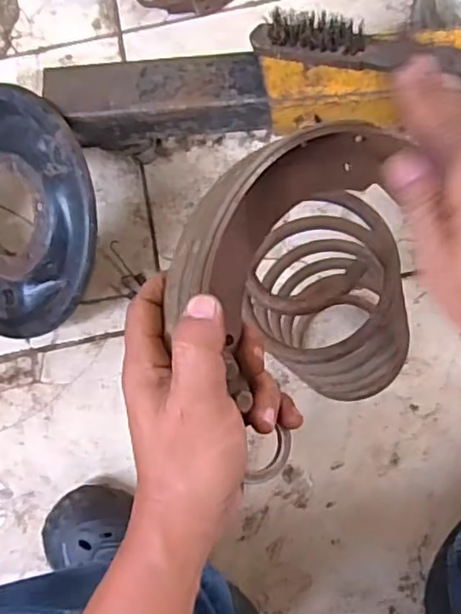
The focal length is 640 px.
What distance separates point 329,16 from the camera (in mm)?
602

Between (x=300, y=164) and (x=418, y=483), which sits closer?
(x=300, y=164)

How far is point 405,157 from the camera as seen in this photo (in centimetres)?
31.3

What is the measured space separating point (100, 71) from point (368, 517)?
1.861 ft

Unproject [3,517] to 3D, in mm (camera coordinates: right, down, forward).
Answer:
(-261, 246, 774)

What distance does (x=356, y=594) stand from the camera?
2.277 ft

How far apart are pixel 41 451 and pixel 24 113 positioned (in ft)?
1.26

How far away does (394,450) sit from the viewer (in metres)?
0.72

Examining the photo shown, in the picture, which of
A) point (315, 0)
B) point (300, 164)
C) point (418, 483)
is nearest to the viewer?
point (300, 164)

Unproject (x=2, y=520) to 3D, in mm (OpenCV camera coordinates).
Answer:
(-261, 250, 774)

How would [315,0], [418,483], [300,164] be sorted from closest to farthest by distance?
[300,164], [418,483], [315,0]

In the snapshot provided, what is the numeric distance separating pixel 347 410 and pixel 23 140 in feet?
1.54

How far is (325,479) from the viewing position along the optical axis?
0.73 metres

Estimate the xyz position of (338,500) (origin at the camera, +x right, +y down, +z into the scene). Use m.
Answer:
(0.126, 0.222, 0.721)

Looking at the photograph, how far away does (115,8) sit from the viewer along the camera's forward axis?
87.9 cm

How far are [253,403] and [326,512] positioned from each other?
17.16 inches

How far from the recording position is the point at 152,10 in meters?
0.86

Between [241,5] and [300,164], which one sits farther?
[241,5]

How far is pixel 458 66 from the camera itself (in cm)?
59.8

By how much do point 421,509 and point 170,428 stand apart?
496 millimetres

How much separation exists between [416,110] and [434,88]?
0.02m

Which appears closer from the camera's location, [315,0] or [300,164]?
[300,164]

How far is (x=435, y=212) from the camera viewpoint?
30.8cm
